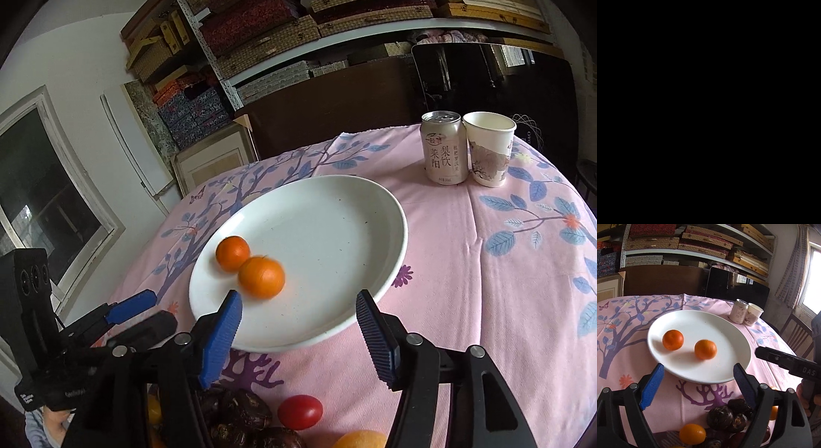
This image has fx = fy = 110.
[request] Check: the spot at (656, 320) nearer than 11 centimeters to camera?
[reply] no
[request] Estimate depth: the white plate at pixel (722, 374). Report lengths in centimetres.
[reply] approx. 20.9 centimeters
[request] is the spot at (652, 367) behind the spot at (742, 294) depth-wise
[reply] no
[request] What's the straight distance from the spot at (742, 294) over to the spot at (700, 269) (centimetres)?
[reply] approx. 58.6 centimeters
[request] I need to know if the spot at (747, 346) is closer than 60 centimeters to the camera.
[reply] yes
